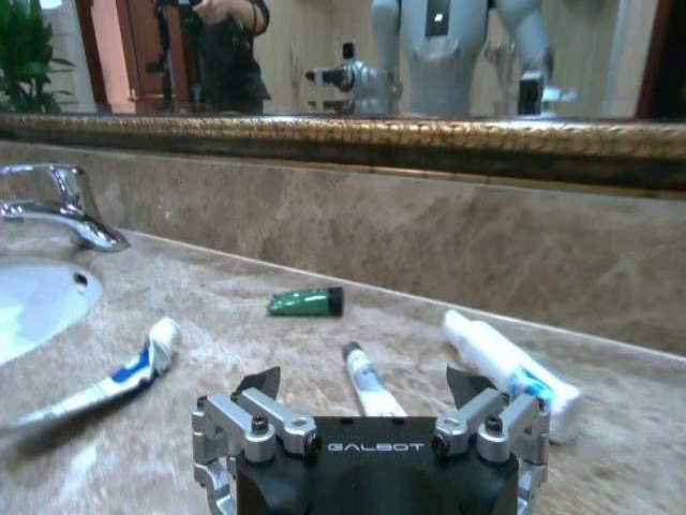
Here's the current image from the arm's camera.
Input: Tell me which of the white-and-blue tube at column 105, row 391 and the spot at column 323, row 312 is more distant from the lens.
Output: The spot at column 323, row 312.
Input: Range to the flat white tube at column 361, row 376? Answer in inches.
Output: Maybe 13.0 inches.
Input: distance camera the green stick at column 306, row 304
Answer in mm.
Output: Roughly 447 millimetres.
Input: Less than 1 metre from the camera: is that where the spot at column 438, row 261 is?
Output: Yes.
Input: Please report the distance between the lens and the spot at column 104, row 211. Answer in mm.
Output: I'd estimate 754 millimetres.
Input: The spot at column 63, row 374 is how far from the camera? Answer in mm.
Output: The camera is 369 millimetres from the spot at column 63, row 374.
